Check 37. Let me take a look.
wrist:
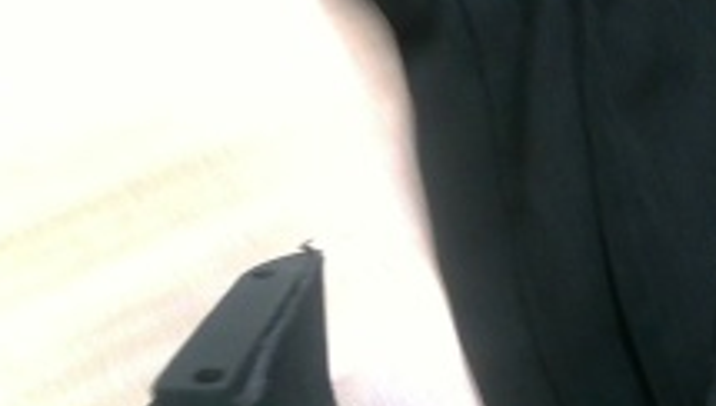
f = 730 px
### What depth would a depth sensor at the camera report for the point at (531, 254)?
4.9 inches

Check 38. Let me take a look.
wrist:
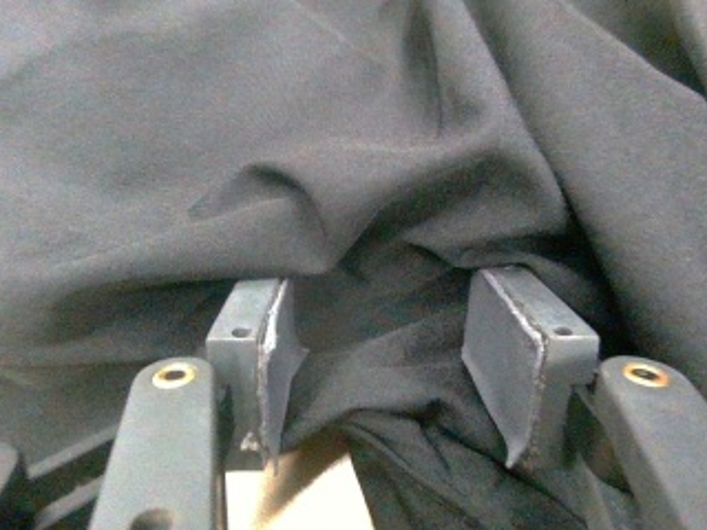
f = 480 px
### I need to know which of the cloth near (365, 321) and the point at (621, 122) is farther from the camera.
The cloth near (365, 321)

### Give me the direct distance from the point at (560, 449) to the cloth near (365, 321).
2.1 inches

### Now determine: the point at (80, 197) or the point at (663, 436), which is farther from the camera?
The point at (80, 197)

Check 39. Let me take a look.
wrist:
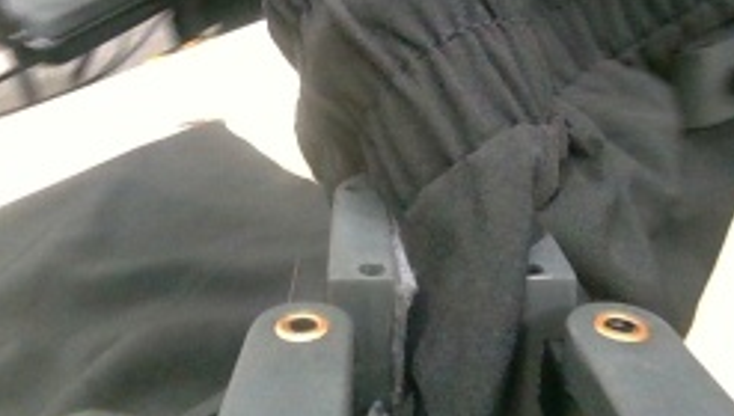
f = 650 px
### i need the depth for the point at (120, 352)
12.0 inches

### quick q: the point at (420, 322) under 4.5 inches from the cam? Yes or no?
Yes

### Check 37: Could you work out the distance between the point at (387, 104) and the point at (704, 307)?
3.1 inches

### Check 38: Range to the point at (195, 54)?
6.2 inches

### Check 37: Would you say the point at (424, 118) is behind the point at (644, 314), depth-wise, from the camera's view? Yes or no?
Yes

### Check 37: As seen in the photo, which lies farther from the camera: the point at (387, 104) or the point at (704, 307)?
The point at (387, 104)

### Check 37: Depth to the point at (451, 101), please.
5.9 inches

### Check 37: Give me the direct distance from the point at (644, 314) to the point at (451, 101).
2.4 inches

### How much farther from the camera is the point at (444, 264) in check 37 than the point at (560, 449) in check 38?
1.7 inches

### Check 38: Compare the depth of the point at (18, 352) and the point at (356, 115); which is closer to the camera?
The point at (18, 352)

